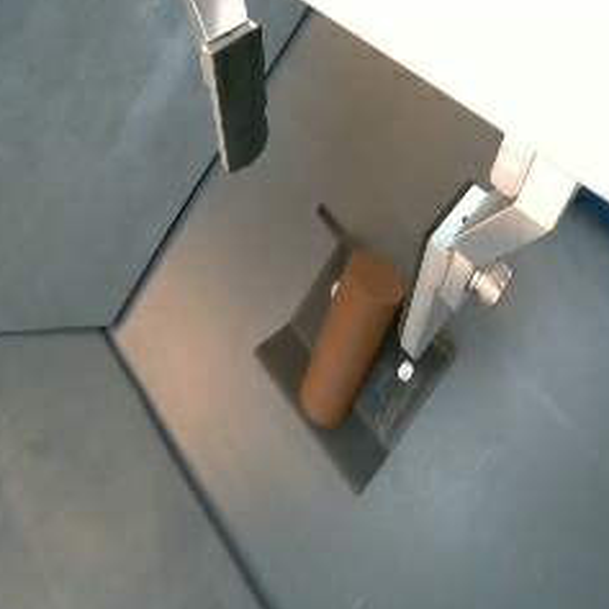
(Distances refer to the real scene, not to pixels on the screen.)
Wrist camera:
What is the distance between the point at column 93, row 368 and the point at column 214, row 283, measured point to point? 5.7 in
How far is the fixture at column 391, row 397 from where the picture was taken? 12.8 in
From the camera's point of view, is the point at column 214, row 283 or the point at column 319, row 384 farther away? the point at column 214, row 283
Say the depth of the point at column 327, row 158. 14.7 in
What's the distance to the point at column 6, row 584 from the camera position? 12.1 in
Can you tell how far the point at column 83, row 206 is from the camera? 15.4 in
how about the point at column 93, row 368, is it farther than 38 in from the camera no
